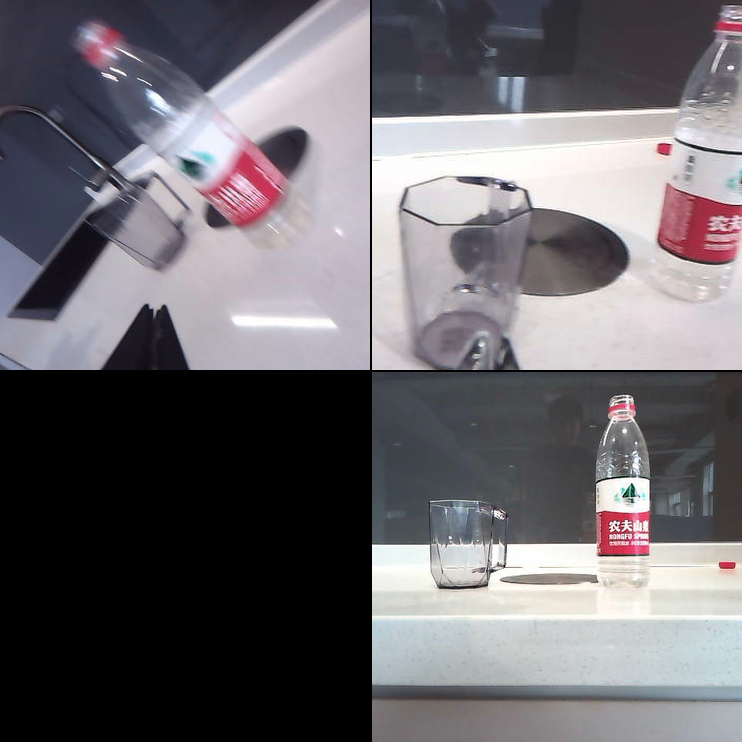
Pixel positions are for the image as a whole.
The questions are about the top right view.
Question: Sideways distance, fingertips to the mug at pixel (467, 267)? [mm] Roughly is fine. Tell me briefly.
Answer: 33 mm to the left or so.

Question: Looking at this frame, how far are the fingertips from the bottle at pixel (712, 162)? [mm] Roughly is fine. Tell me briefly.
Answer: Around 292 mm, I'd say.

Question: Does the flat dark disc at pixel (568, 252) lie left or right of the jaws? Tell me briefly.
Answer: Right, that's it.

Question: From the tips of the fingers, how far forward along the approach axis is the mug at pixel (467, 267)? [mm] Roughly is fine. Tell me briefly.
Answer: Roughly 141 mm.

